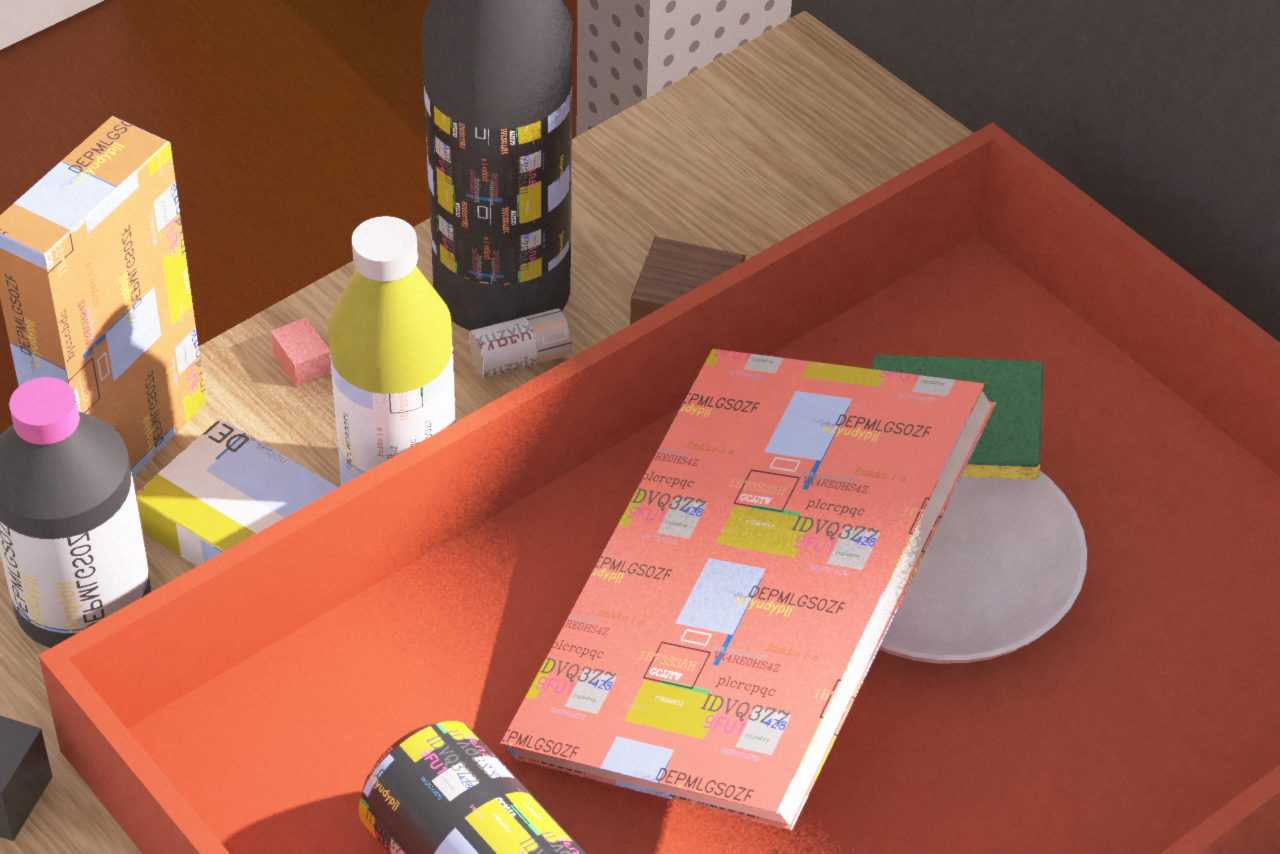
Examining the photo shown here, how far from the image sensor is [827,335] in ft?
4.915

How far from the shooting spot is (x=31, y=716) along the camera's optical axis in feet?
4.326

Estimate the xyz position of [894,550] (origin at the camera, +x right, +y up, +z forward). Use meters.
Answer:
(0.116, -0.056, 1.255)

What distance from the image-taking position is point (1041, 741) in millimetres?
1319

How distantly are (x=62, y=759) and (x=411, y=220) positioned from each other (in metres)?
1.448

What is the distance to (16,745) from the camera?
126.0 cm

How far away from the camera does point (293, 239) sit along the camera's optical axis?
8.799ft

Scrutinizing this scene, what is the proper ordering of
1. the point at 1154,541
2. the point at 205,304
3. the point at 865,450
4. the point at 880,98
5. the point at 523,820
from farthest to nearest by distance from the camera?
the point at 205,304, the point at 880,98, the point at 1154,541, the point at 865,450, the point at 523,820

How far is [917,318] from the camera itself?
1.508 metres

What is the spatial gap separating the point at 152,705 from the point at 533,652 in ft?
0.608

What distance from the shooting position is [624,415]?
142.9 cm

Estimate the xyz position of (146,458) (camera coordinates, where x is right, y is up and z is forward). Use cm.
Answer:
(-25.6, -1.6, 142.5)

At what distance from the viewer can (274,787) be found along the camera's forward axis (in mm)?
1291

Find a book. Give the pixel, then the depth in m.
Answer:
[751,583], 1.282 m

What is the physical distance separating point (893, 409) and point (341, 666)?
0.296 meters

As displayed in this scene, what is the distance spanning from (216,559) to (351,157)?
59.57 inches

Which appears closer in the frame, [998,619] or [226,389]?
[998,619]
